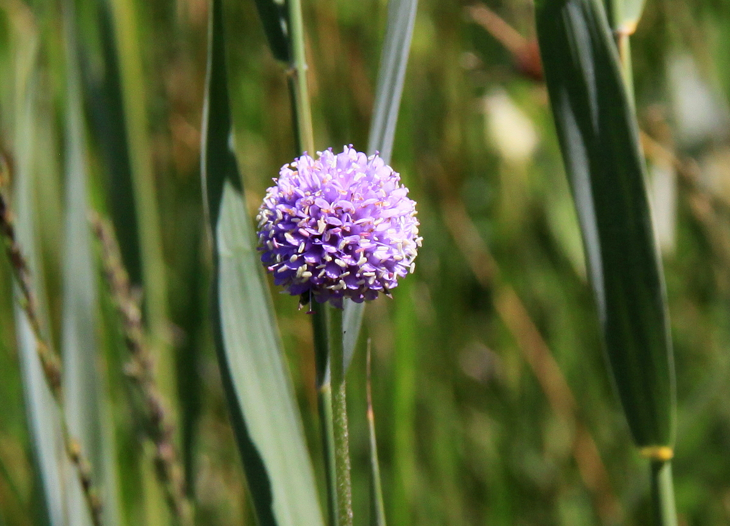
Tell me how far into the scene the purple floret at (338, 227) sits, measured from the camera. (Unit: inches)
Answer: 6.3 inches, roughly.
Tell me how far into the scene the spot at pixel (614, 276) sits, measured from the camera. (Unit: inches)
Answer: 6.9 inches, roughly.
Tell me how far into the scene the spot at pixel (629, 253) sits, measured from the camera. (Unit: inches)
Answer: 6.8 inches, roughly.
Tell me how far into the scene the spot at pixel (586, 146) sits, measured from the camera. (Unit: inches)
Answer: 6.8 inches, roughly.
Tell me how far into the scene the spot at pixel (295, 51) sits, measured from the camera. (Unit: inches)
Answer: 6.7 inches, roughly.
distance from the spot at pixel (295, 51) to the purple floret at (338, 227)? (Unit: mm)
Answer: Looks like 30 millimetres.
